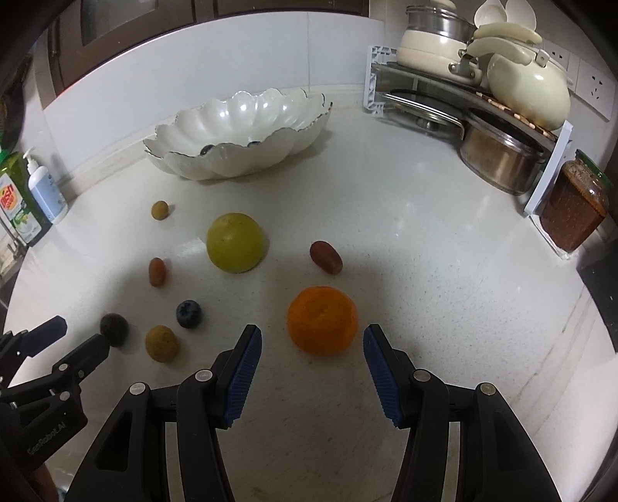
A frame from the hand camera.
### Tell me the distance from the camera to the spot at (x=311, y=464). No need to be exact.
approximately 11 centimetres

### Please report the distance between the lens and the spot at (x=312, y=428). No need to be exact.
approximately 12 centimetres

### Please tell me the depth of the spot at (x=497, y=329) as seen from the camera. No need to be exact.
approximately 15 centimetres

### Could you estimate how far the spot at (x=351, y=187) is from the camera? No need to be exact.
approximately 26 centimetres

### How far is the spot at (x=351, y=187) to the spot at (x=311, y=464)? No need to be exact.
approximately 27 centimetres

### how far away is the spot at (x=515, y=302) from the camera in this shot
No need to be exact.
approximately 17 centimetres

### How far apart, point to point, are the spot at (x=312, y=428) and the spot at (x=515, y=302)? No need to be exact.
approximately 21 centimetres

### Depth estimate for the spot at (x=274, y=137), please. No need to be exact.
approximately 21 centimetres

